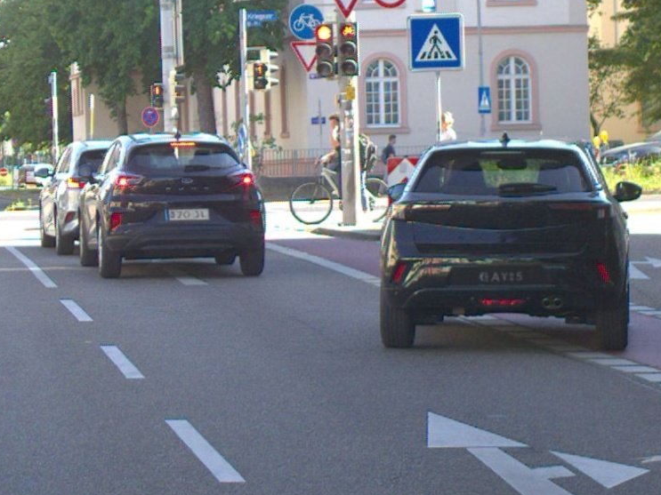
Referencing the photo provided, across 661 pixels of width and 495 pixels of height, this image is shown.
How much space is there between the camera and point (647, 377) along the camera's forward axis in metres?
19.6

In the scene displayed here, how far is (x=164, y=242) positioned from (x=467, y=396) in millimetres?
13688

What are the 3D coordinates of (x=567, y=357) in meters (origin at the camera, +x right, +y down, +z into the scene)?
(1.65, 0.77, 21.42)

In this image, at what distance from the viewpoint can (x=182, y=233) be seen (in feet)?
104

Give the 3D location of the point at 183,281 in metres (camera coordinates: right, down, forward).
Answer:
(-1.49, 0.35, 31.03)

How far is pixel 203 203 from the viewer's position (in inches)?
1250

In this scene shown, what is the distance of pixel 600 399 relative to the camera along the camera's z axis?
1823cm

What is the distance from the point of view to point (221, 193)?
1250 inches

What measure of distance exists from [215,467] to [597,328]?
303 inches

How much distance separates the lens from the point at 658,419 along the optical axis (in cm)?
1697

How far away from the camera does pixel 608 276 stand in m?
21.1

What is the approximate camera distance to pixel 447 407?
17694mm

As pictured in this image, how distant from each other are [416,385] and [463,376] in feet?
2.41

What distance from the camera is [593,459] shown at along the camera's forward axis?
14850 mm

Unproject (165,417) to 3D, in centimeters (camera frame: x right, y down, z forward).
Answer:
(-93, 95, 1705)
